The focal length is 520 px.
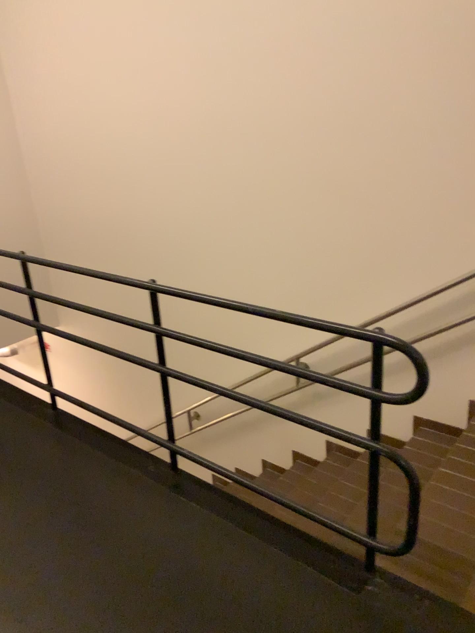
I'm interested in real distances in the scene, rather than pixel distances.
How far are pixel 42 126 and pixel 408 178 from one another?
3.02m

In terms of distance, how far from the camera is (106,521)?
2057 millimetres

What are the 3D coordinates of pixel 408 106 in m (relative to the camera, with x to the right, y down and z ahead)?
(0.77, -0.91, 2.34)

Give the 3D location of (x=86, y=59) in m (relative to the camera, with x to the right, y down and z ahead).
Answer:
(-1.03, -1.73, 3.62)

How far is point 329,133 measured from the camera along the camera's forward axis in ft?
8.62

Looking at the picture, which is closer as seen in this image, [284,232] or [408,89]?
[408,89]

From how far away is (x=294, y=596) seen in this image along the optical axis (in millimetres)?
1694

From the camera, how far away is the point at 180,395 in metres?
4.11

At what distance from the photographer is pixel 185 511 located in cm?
209

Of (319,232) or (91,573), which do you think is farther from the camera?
(319,232)

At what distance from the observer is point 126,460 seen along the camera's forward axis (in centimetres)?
241

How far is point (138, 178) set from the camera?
3.64 meters

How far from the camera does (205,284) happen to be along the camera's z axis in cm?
357

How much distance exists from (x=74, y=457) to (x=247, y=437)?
1.62 m

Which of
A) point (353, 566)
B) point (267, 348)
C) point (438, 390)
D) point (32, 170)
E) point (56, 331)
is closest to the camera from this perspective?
point (353, 566)

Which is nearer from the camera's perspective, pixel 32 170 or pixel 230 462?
pixel 230 462

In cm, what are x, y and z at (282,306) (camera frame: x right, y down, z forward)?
(28, -2, 317)

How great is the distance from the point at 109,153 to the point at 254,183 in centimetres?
131

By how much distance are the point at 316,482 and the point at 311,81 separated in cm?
214

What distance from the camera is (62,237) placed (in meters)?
4.47

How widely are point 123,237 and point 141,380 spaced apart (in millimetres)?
1245

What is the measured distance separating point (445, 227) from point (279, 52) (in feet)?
4.02

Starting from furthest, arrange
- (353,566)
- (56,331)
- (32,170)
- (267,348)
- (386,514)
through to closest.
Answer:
(32,170) > (267,348) > (56,331) > (386,514) > (353,566)
